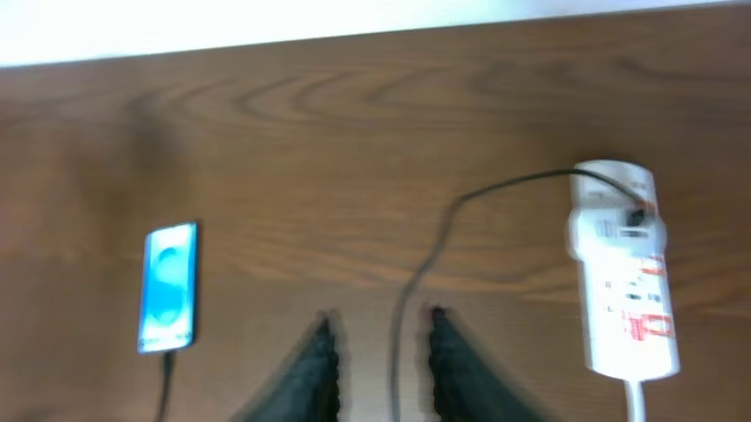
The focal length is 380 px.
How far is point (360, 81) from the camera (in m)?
0.517
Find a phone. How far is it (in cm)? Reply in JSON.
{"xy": [170, 256], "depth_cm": 49.6}
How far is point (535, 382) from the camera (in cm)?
36.4
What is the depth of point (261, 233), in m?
0.483
